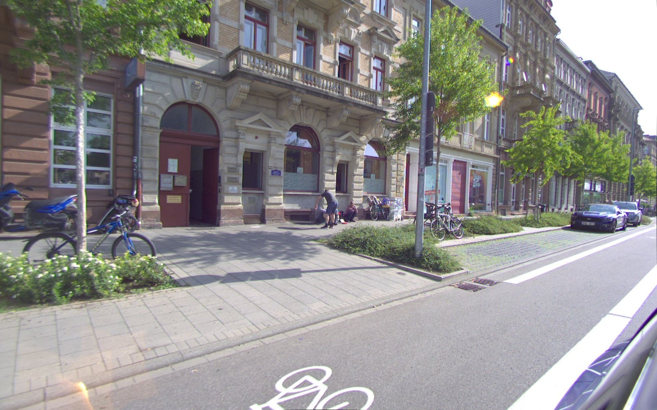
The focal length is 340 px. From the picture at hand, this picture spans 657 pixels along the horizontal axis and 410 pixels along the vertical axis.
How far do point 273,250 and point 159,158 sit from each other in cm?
536

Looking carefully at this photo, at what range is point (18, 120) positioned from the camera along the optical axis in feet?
27.0

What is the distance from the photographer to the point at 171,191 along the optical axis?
10.8 meters

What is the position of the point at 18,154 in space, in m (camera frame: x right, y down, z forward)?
(-7.42, -1.09, 8.24)

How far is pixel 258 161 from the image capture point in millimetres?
13282

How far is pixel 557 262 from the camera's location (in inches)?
339

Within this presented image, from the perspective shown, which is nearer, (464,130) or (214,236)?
(214,236)

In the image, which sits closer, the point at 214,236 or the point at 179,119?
the point at 214,236

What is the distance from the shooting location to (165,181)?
1065 cm

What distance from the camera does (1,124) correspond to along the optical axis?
26.8 feet

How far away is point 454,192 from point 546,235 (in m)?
8.28

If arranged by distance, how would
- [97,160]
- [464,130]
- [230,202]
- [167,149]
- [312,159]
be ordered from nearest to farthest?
[97,160] < [167,149] < [230,202] < [312,159] < [464,130]

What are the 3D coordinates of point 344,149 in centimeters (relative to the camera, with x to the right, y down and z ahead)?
(93, -224, 1523)

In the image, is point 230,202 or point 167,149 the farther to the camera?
point 230,202

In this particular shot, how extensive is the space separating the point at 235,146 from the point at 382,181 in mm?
8558

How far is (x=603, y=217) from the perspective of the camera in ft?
55.8

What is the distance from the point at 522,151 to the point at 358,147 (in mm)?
9387

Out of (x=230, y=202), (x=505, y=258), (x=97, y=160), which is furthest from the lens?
(x=230, y=202)

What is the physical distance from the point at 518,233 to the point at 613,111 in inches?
1978

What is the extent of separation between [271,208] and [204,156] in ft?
9.99

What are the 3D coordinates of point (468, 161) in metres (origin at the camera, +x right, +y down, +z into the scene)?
(9.68, -2.58, 22.80)

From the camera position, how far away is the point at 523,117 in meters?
28.3

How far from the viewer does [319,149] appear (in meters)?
14.6
